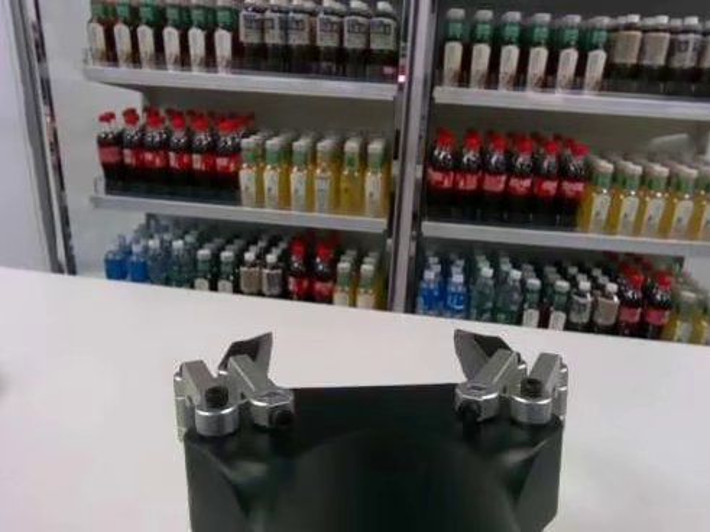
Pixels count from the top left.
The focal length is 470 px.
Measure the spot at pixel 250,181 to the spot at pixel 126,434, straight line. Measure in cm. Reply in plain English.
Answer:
I'd say 112.1cm.
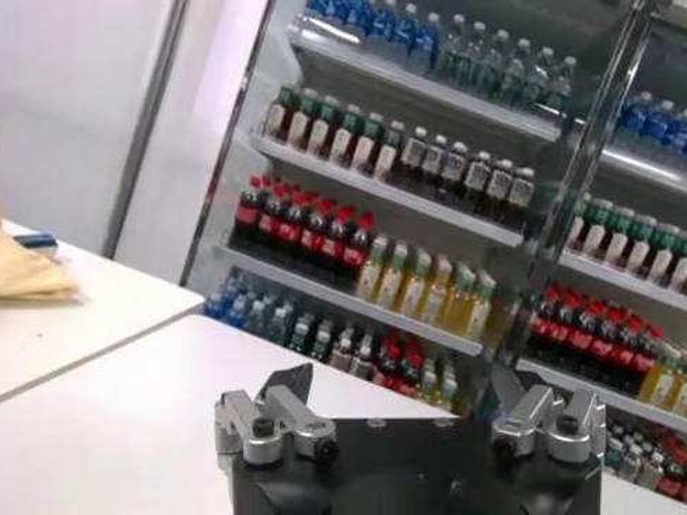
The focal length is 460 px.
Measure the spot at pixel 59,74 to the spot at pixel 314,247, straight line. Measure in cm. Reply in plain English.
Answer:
I'd say 157.2cm.
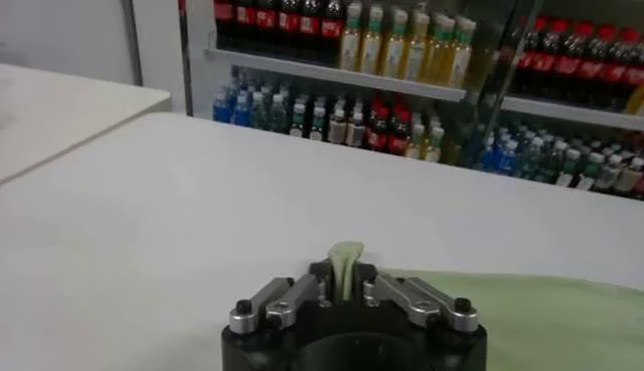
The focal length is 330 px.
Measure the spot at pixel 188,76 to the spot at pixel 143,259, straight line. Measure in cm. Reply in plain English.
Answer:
I'd say 104.2cm.
